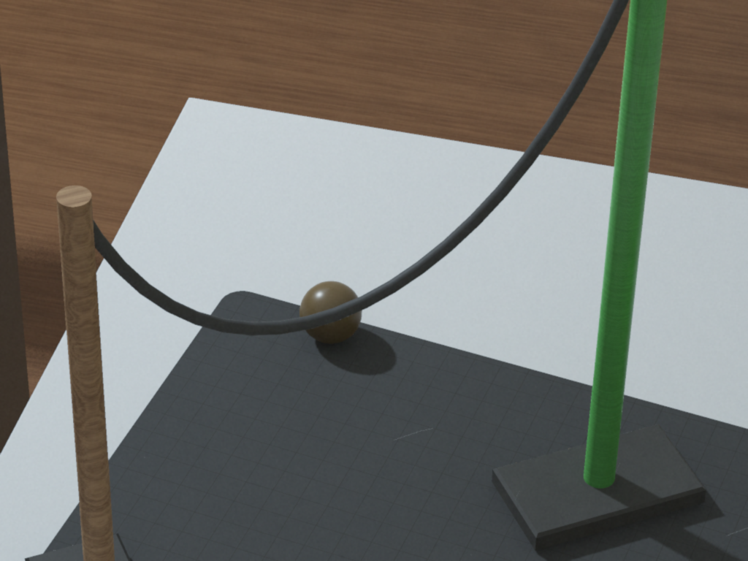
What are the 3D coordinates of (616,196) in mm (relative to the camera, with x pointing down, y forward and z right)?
(-49, 1493, 141)

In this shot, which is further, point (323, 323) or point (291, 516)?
point (291, 516)

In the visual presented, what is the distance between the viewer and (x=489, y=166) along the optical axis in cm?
192.5

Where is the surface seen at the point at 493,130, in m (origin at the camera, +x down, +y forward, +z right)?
(-0.177, 3.038, 0.141)

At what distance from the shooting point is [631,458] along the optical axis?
166.0 cm

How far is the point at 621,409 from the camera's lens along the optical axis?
1601mm

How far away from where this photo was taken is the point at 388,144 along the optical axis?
6.379 ft

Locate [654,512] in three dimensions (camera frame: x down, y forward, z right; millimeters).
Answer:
(147, 1635, 178)

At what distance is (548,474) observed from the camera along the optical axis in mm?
1647

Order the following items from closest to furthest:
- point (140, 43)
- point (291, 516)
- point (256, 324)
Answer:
point (256, 324), point (291, 516), point (140, 43)

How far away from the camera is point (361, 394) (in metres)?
1.725

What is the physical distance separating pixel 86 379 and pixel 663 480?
1.380 ft

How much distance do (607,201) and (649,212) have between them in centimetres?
3.2

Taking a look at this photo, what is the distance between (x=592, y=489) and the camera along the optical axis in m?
1.637

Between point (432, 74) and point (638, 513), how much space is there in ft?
5.087

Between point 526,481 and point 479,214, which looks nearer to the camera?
point 479,214

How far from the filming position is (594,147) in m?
3.016

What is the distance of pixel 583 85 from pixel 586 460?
0.302 metres

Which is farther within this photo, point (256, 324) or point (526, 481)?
point (526, 481)

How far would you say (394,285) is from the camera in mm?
1468

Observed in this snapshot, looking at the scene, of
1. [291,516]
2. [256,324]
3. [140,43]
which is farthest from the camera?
[140,43]

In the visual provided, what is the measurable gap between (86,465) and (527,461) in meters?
0.330

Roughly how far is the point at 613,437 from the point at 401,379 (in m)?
0.184
